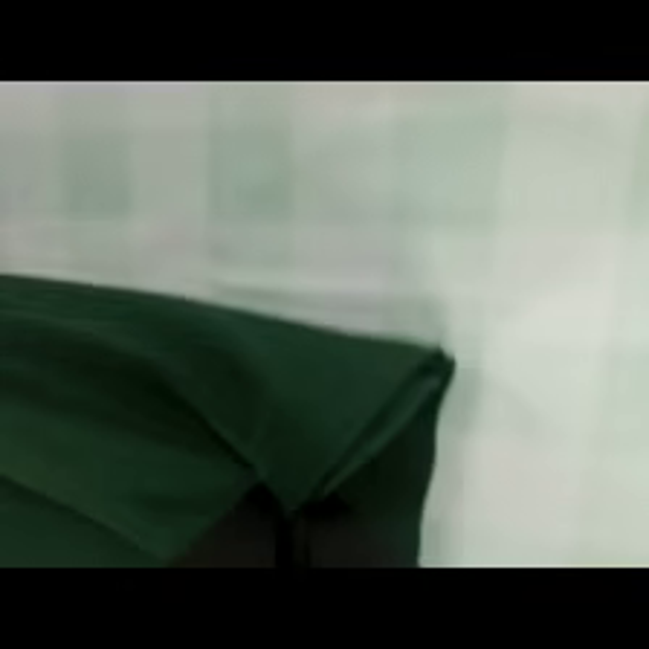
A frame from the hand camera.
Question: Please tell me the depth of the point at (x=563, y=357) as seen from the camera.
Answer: ~23.6 cm

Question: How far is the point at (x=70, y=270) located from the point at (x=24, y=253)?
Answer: ~2.9 cm

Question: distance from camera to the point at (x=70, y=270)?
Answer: ~32.5 cm

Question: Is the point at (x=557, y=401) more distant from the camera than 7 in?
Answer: yes

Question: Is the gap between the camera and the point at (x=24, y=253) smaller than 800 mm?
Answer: yes

